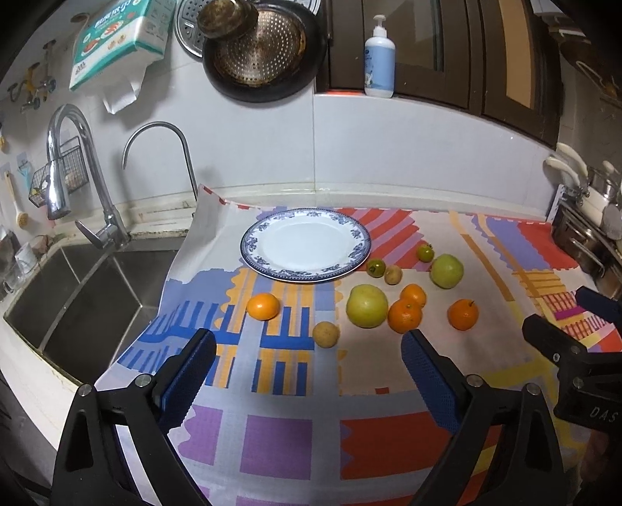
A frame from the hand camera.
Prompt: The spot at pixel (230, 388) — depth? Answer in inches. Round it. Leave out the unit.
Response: 8

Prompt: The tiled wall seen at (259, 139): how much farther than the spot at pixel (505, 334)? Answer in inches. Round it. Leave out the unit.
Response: 7

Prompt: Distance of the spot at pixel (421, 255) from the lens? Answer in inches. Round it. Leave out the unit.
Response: 14

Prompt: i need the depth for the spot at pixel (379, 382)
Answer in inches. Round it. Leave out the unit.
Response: 8

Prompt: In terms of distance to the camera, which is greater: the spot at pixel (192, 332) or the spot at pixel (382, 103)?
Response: spot at pixel (382, 103)

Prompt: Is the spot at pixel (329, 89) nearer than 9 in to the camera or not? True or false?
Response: False.

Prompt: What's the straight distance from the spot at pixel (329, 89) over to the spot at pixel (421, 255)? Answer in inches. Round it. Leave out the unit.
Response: 15

